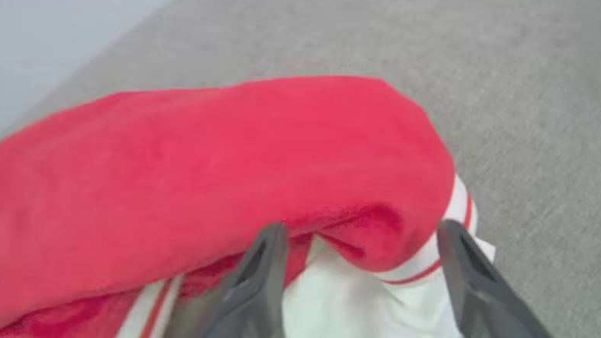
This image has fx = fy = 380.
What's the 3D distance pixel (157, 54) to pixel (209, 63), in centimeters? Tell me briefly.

Pixel (157, 54) and pixel (209, 63) are 4.5 centimeters apart.

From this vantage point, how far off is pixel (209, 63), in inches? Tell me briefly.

The range from the camera to pixel (209, 63) is 10.4 inches.

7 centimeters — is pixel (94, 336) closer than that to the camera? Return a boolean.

false

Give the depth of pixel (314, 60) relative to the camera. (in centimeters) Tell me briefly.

The estimated depth of pixel (314, 60) from the camera is 24.1 centimeters.

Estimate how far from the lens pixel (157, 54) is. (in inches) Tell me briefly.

Pixel (157, 54) appears at a camera distance of 11.2 inches.

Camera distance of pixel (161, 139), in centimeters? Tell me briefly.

From the lens, pixel (161, 139) is about 14.5 centimeters away.

